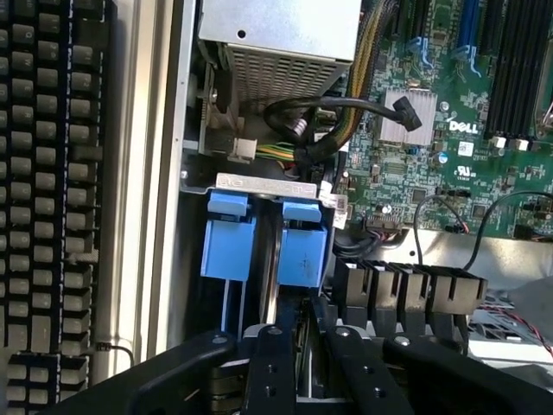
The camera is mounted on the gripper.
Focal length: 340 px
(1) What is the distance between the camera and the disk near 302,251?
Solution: 0.154 metres
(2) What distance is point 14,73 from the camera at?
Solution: 0.251 metres
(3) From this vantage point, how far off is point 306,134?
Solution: 0.285 metres
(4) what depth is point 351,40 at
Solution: 0.135 metres
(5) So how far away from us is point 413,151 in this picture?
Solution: 0.288 metres
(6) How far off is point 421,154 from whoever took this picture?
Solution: 0.295 metres
